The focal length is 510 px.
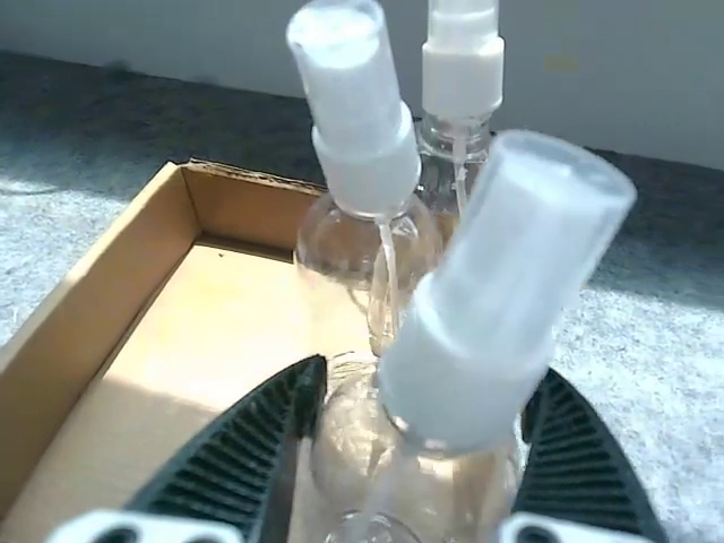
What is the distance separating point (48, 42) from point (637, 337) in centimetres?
41.4

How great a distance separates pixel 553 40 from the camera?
0.29 metres

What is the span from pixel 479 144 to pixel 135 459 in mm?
155

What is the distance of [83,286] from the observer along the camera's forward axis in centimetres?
18.0

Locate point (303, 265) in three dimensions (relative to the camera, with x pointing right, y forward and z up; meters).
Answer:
(-0.020, 0.141, 0.002)

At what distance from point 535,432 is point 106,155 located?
11.17 inches

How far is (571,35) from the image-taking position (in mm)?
288

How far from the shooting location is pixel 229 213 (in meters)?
0.24

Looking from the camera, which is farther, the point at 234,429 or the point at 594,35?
the point at 594,35

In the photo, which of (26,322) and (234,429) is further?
(26,322)

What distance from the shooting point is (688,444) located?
19.7 cm

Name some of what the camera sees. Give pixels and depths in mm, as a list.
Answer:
- box (103, 294): 191 mm

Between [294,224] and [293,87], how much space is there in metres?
0.15

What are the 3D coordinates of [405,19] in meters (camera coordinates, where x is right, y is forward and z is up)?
(0.018, 0.299, 0.148)

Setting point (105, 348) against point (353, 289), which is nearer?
point (353, 289)

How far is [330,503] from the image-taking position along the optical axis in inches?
6.71

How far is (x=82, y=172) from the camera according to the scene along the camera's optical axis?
0.28m

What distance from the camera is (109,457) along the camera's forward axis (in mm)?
177
